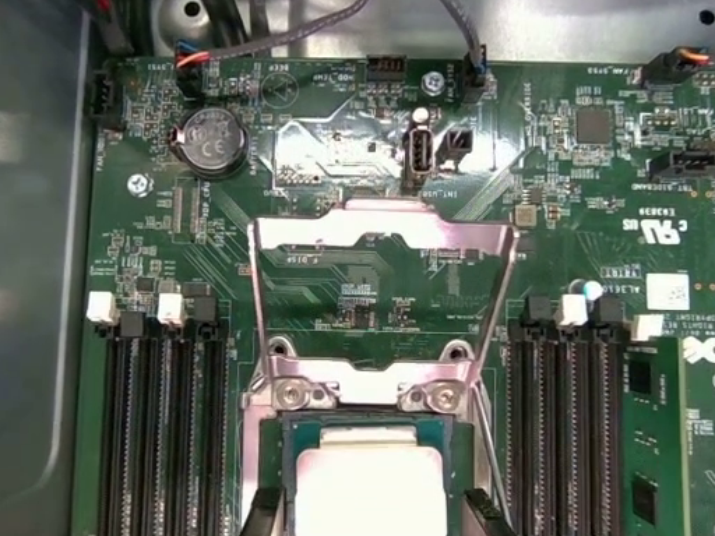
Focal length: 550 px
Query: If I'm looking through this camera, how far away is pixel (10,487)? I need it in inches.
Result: 5.5 inches
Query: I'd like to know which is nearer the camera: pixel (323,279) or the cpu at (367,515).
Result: the cpu at (367,515)
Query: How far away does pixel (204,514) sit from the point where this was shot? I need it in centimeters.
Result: 16.5 centimeters
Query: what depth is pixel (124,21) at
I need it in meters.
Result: 0.194 meters
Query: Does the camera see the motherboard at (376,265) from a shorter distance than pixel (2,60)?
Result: no
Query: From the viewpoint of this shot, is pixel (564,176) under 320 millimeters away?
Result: yes
